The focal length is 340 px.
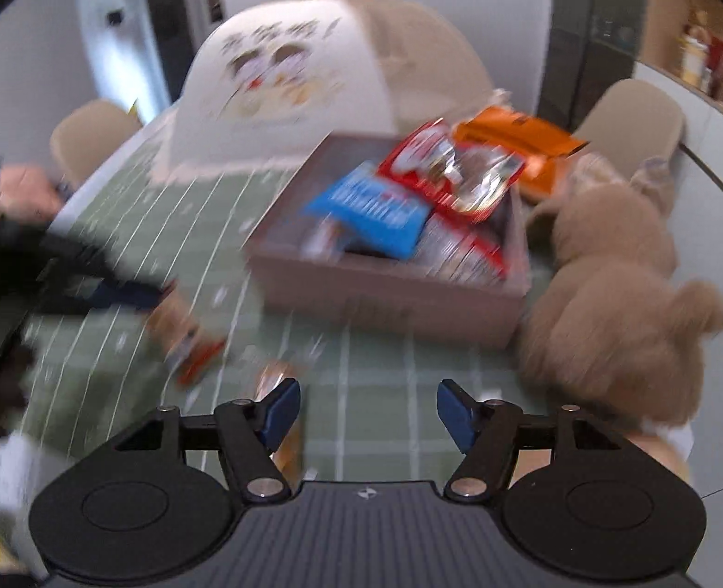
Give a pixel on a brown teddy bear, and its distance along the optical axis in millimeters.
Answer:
(614, 288), 141 millimeters

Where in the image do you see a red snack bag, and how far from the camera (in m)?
[452,177], 0.288 m

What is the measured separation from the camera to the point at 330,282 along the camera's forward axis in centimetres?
22.8

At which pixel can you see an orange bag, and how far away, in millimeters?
(516, 140), 331 millimeters

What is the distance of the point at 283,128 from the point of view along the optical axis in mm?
423

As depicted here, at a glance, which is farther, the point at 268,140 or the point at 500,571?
the point at 268,140

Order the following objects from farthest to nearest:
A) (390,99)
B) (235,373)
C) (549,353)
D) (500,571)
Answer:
(390,99), (235,373), (549,353), (500,571)

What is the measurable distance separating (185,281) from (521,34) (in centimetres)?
207.5

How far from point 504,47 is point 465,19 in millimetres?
273

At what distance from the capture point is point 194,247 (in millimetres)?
332

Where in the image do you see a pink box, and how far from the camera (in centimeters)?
(392,293), 21.9 centimeters

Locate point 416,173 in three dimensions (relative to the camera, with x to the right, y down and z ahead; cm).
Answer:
(4.9, -10.9, 29.7)

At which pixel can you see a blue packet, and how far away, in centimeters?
(373, 214), 25.8 centimeters

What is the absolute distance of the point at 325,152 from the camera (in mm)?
339

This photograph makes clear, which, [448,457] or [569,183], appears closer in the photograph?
[448,457]

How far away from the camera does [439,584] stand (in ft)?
0.110

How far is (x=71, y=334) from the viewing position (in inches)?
10.40

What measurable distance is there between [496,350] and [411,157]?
0.190 m

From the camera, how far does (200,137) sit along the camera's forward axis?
17.30 inches

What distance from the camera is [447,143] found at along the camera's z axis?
0.306m

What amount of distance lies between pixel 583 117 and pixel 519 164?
4.845 ft

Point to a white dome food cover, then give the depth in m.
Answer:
(294, 84), 0.405 m

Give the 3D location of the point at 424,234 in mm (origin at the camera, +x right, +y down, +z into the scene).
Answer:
(48, -45, 260)
